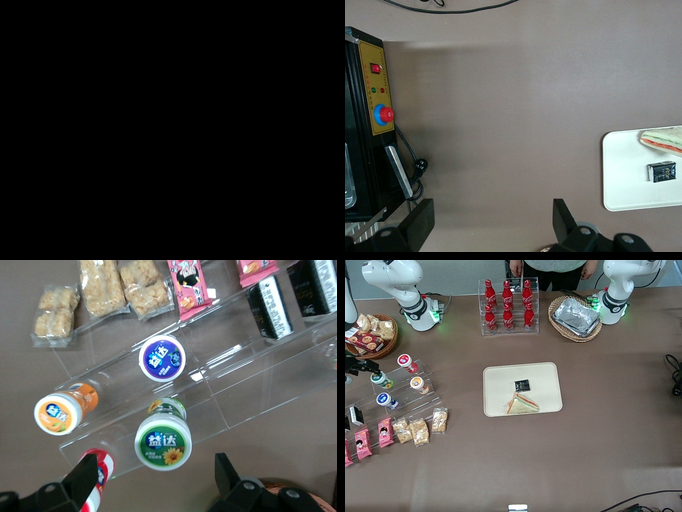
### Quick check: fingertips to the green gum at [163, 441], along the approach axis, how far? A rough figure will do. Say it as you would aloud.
four centimetres

